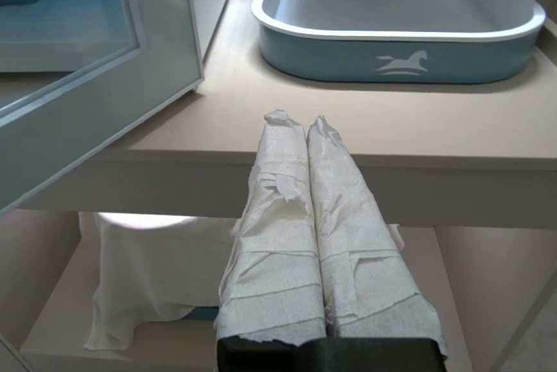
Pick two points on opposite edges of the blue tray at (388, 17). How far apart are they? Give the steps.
Actual span ≈ 33.4 cm
Edges: (255, 17), (545, 17)
Span in the image = 545 − 255 = 290 px
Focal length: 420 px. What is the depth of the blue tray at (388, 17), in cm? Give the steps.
Depth = focal length × actual span / span in the image = 420 × 33.4 / 290 = 48.4 cm
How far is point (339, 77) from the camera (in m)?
0.483
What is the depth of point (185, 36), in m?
0.437
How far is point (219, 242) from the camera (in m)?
0.681
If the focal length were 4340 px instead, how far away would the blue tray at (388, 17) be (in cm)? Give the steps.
Depth = focal length × actual span / span in the image = 4340 × 33.4 / 290 = 499.8 cm
